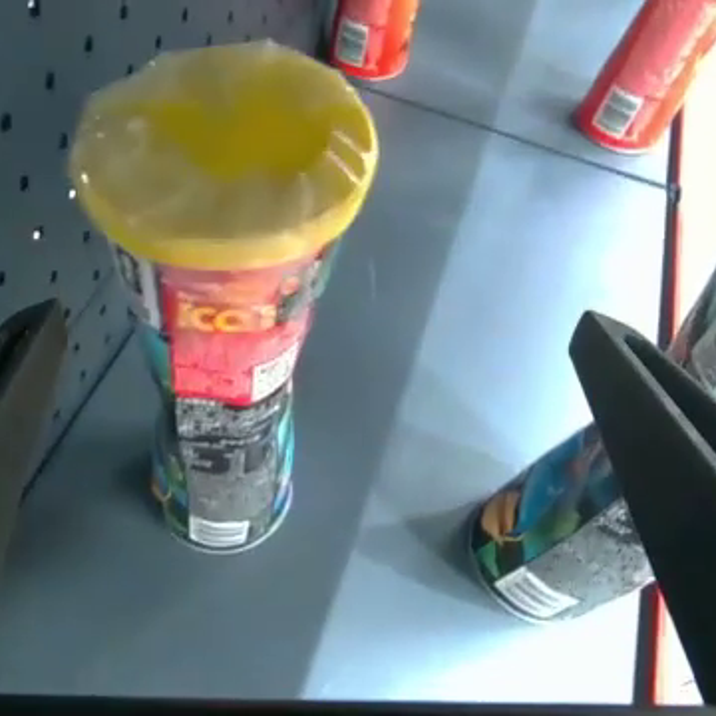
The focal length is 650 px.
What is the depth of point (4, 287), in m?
0.221
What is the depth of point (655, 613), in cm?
30.5
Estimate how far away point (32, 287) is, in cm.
23.6
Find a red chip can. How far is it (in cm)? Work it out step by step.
Pixel: (631, 106)
Edges: (620, 43), (689, 86)
Size in the image = √((689 − 620)² + (86 − 43)²) = 81 px
Real size ≈ 5.7 cm
Distance from the camera = focal length × real size ÷ size in the image = 650 × 5.7 ÷ 81 = 45.7 cm
